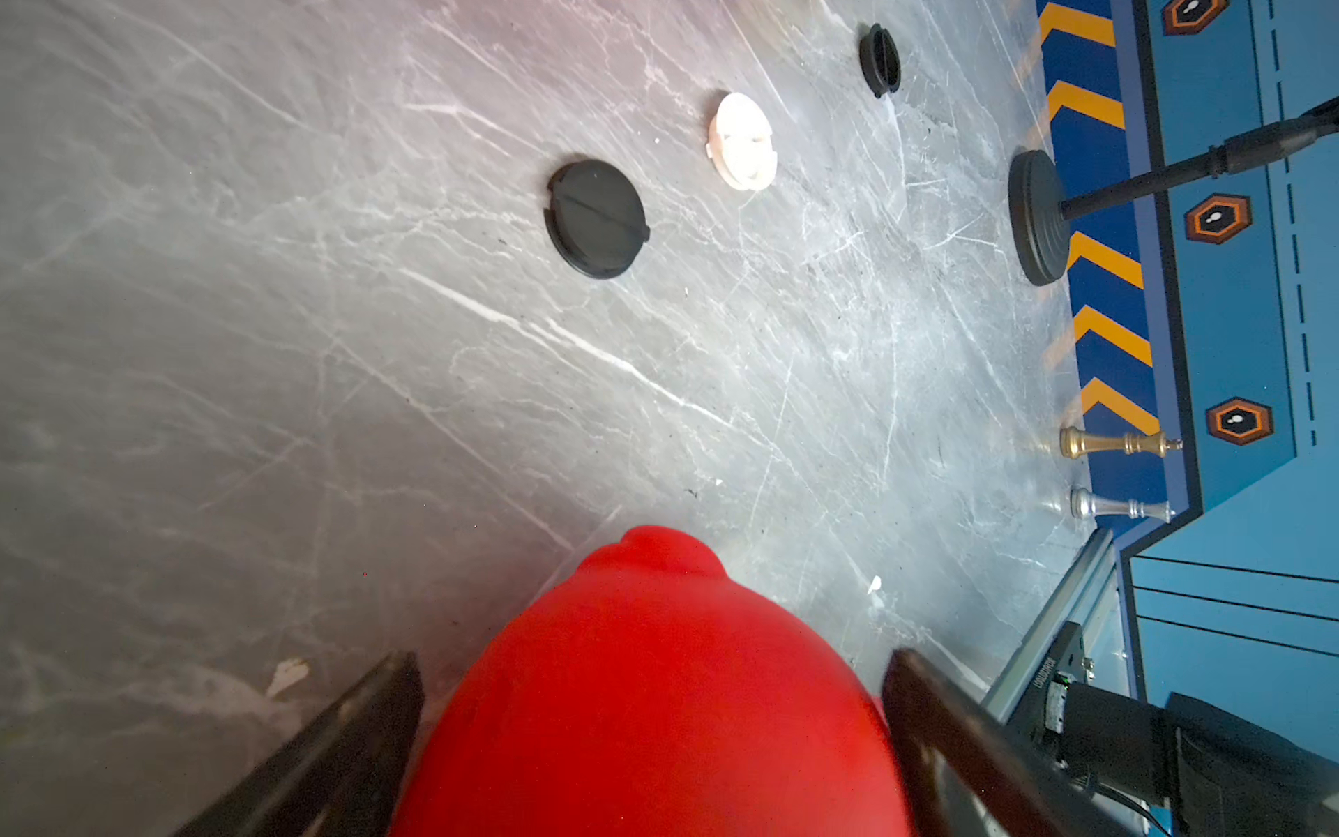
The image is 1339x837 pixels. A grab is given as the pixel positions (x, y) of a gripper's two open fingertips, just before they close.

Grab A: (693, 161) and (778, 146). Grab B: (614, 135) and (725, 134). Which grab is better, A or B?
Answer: A

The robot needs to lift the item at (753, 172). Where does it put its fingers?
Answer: [[704, 76], [766, 217]]

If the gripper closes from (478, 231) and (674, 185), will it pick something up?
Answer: Yes

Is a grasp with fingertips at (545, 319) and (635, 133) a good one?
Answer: Yes

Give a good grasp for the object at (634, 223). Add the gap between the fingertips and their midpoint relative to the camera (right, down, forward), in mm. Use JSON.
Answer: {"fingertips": [[538, 283], [644, 169]], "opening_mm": 61, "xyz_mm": [-19, -59, 154]}

